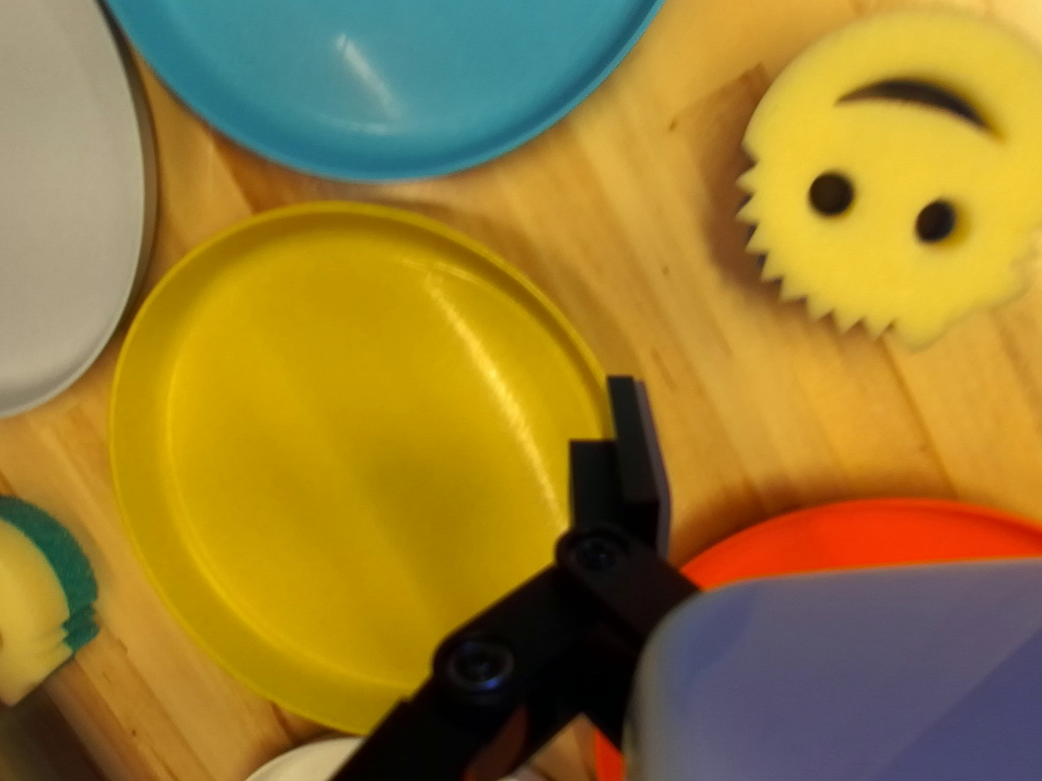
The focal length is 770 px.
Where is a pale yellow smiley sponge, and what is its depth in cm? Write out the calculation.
Position in the image: (909, 139)
Edge pixels: (763, 100), (1034, 235)
Apparent span = √((1034 - 763)² + (235 - 100)²) = 303 px
Actual span ≈ 9.5 cm
Distance from the camera = focal length × actual span / apparent span = 770 × 9.5 / 303 = 24.1 cm
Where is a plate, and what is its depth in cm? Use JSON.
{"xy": [359, 380], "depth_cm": 35.0}
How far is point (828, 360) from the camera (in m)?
0.31
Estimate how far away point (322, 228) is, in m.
0.32
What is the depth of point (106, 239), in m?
0.35
